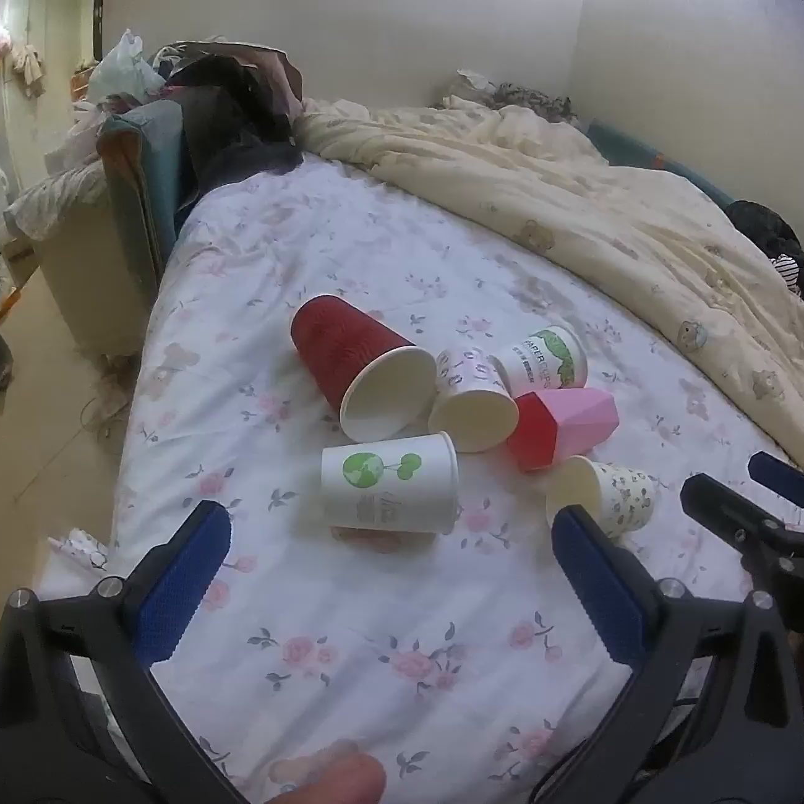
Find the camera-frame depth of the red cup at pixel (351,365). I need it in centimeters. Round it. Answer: 26 cm
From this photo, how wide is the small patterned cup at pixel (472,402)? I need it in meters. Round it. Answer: 0.06 m
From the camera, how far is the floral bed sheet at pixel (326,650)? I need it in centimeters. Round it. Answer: 19 cm
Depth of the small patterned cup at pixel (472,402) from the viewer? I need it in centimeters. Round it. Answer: 28 cm
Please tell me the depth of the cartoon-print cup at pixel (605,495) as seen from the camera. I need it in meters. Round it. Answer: 0.23 m
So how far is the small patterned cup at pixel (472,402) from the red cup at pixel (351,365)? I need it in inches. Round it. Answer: 4 in
